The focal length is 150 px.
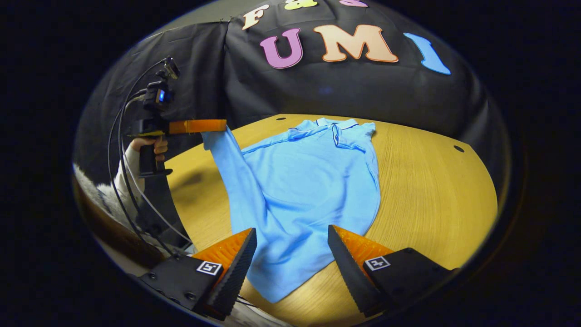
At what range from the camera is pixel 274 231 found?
160 millimetres

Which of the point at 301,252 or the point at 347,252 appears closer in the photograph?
the point at 347,252

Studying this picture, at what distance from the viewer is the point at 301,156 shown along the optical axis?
1.049 ft

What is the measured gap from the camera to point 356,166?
0.853ft

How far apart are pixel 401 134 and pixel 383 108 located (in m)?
0.207

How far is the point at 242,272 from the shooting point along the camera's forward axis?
2.88 inches

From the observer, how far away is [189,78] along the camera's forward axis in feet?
1.786

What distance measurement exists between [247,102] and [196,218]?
92.5 centimetres

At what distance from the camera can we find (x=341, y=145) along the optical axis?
33.7 centimetres

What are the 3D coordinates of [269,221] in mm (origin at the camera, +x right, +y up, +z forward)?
(-28, -79, 175)

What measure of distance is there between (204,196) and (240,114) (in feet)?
2.899

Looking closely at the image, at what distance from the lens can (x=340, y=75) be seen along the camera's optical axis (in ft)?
1.693

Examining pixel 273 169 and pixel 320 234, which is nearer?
pixel 320 234

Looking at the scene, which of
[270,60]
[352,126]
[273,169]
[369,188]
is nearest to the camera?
[369,188]

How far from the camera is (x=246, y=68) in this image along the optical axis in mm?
701

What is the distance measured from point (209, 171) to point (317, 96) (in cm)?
63.0

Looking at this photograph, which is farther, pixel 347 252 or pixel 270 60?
pixel 270 60

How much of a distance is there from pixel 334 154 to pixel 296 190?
14.8 cm

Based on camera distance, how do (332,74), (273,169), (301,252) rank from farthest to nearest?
(332,74) > (273,169) > (301,252)

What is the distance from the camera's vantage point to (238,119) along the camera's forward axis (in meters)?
0.973

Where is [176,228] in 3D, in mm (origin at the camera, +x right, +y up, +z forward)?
(-701, -421, 604)

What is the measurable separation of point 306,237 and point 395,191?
6.19 inches

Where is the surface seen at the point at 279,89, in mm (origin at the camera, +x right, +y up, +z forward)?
(-64, 507, 718)
